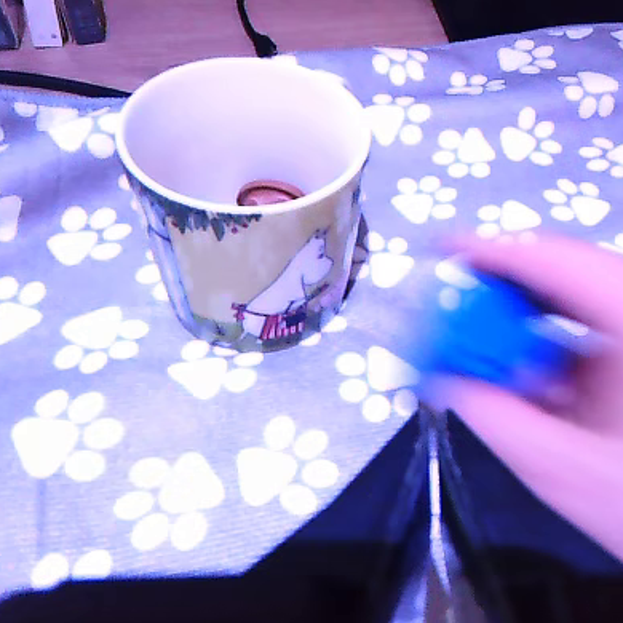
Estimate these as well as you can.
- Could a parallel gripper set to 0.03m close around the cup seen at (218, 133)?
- No
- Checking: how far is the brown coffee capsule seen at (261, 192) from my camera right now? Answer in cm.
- 29cm
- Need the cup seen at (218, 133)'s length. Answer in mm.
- 106mm
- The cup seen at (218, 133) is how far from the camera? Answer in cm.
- 28cm
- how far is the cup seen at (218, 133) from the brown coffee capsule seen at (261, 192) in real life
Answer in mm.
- 30mm
